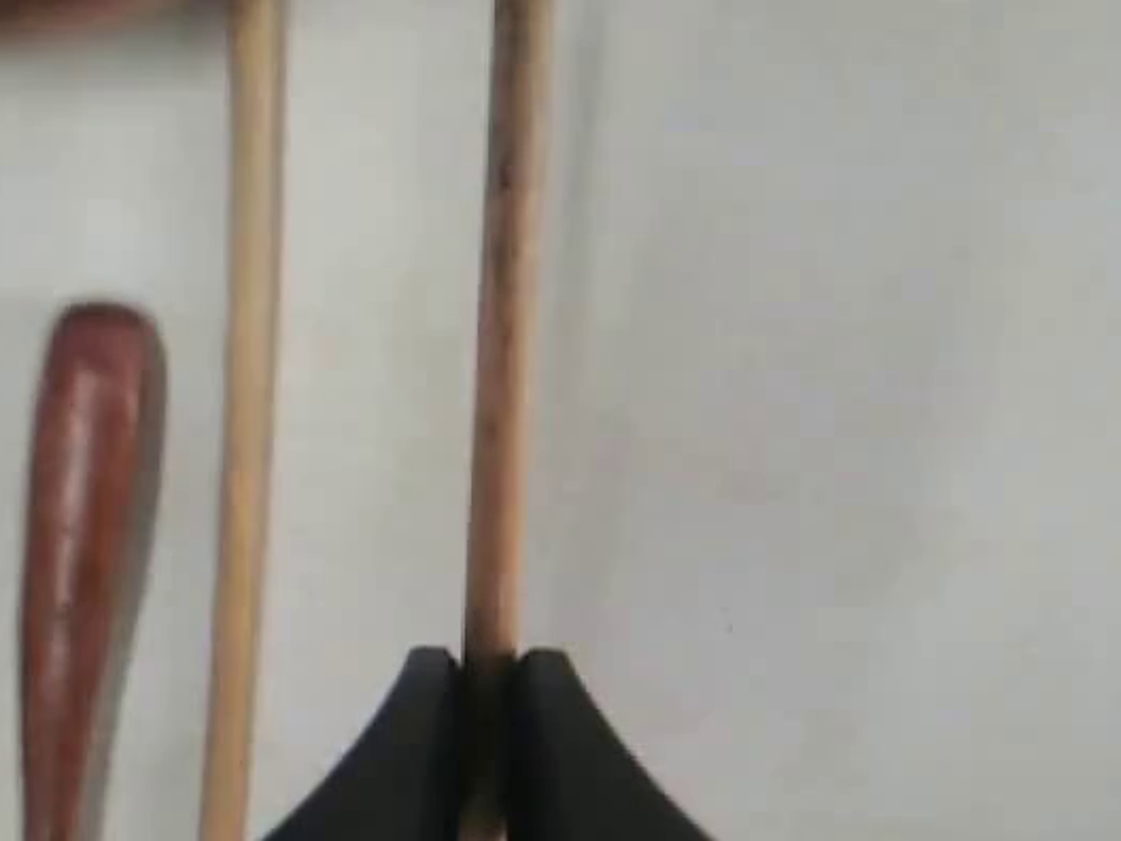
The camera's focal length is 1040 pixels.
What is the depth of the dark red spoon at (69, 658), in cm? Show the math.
Physical size ~ 1.7 cm
Edge pixels: (19, 655), (125, 663)
Size in the image = sqrt((125 - 19)**2 + (663 - 655)**2) = 106 px
Distance = focal length * physical size / size in the image = 1040 * 1.7 / 106 = 16.7 cm
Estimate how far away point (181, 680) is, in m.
0.172
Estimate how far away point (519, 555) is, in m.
0.163
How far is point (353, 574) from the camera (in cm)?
16.9
